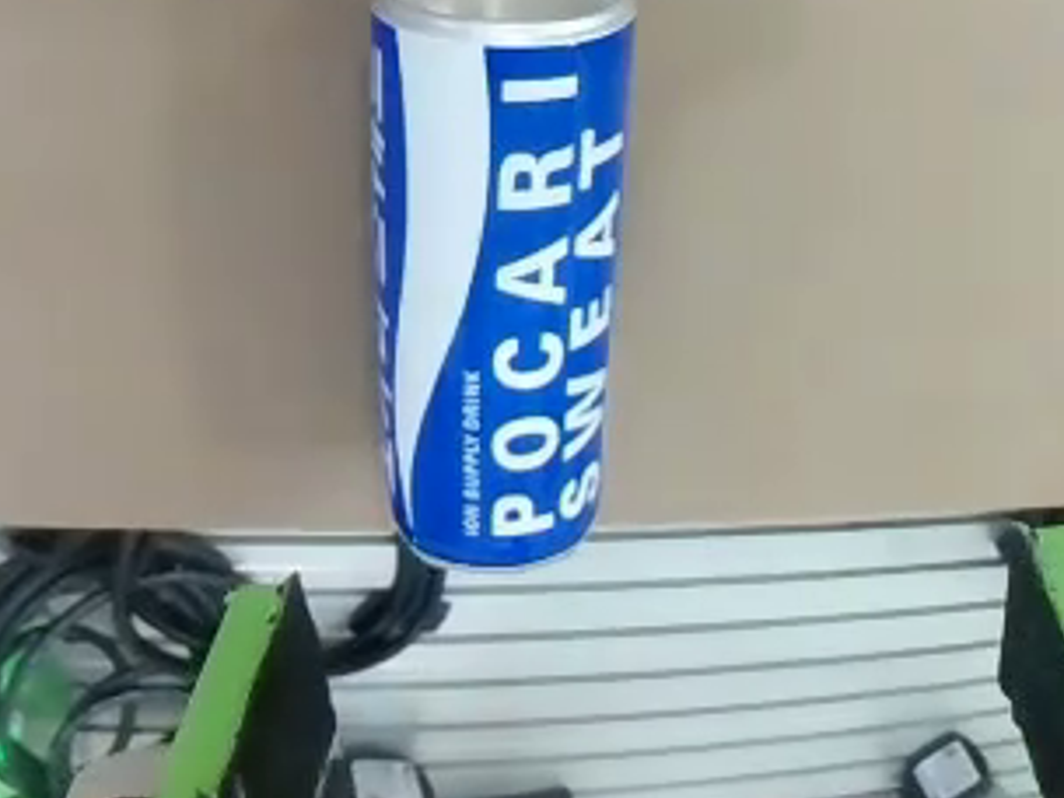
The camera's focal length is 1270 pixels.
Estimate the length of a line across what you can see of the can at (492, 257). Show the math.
Real span ≈ 4.9 cm
Endpoints: (376, 257), (617, 257)
Span in pixels = 617 − 376 = 241 px
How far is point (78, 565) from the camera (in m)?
0.455
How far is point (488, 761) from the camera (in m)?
0.593
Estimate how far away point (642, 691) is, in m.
0.592
